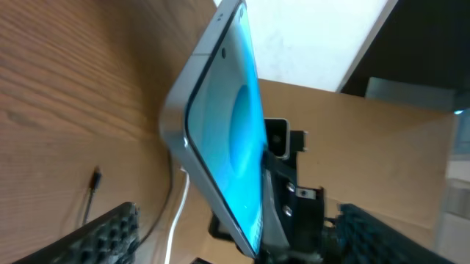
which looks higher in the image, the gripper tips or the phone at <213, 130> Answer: the phone at <213, 130>
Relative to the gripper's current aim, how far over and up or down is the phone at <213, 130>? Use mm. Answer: left 6; up 41
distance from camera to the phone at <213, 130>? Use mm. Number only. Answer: 71
